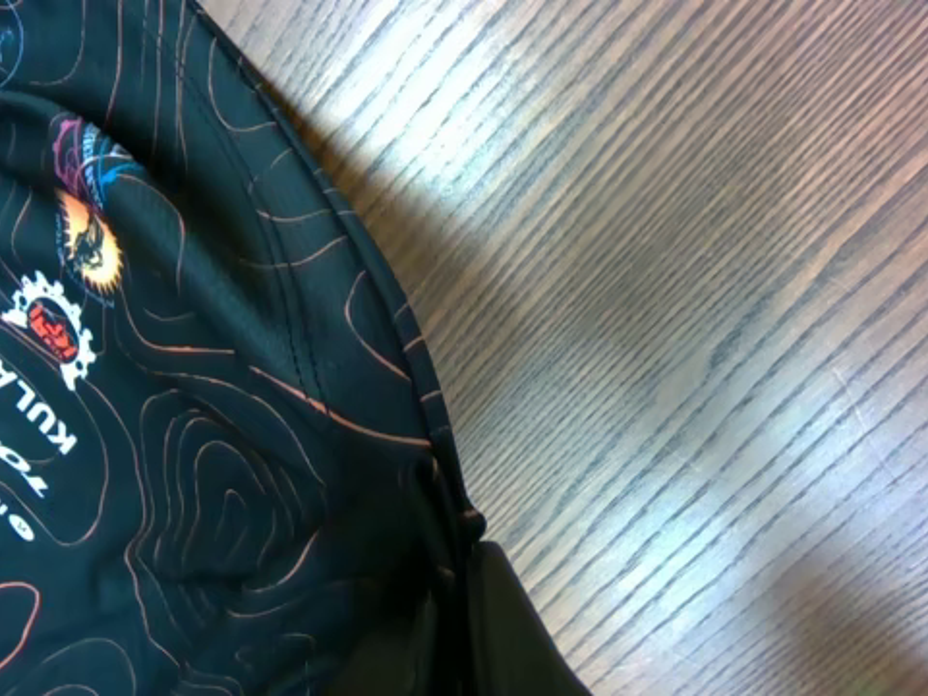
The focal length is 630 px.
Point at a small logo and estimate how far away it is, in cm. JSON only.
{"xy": [45, 316], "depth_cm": 22.7}
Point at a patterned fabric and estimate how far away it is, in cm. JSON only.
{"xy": [153, 505], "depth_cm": 24.2}
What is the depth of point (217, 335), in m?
0.218
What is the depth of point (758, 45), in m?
0.198
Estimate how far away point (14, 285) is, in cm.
22.5
